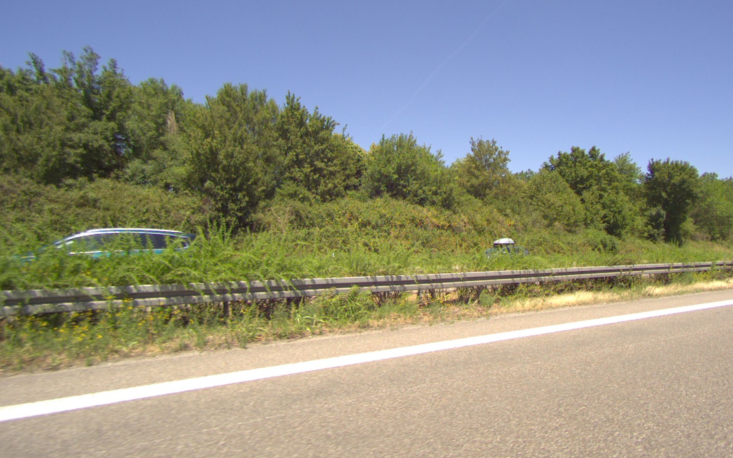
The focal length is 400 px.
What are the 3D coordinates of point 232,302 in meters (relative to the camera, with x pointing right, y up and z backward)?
(-2.22, -1.17, -6.77)

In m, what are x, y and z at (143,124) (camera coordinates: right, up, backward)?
(-15.83, 7.14, -29.10)

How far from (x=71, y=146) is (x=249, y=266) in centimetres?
2644

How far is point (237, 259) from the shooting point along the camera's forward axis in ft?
21.1

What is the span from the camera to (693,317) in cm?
740

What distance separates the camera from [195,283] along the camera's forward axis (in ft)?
20.2

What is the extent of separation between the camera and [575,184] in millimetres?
53137

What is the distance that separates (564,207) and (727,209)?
40.5 meters

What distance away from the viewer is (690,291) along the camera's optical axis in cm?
1134

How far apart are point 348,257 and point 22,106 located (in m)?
28.6

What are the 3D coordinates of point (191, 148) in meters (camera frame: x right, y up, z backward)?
(-11.74, 5.21, -27.41)

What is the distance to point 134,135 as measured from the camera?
98.9ft

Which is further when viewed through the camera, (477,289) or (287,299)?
(477,289)

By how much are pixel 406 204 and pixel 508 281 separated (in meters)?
28.7

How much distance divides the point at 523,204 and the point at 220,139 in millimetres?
35891

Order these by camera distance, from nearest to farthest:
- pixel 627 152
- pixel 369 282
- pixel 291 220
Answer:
pixel 369 282 → pixel 291 220 → pixel 627 152

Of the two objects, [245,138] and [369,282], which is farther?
[245,138]

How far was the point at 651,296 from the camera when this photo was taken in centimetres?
1033

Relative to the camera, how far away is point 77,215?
24.5 metres

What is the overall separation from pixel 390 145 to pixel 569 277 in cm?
3129

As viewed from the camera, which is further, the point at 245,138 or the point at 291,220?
the point at 291,220

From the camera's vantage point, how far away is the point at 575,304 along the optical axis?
8872 mm

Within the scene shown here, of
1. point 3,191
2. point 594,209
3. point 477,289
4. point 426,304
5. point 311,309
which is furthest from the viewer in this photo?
point 594,209
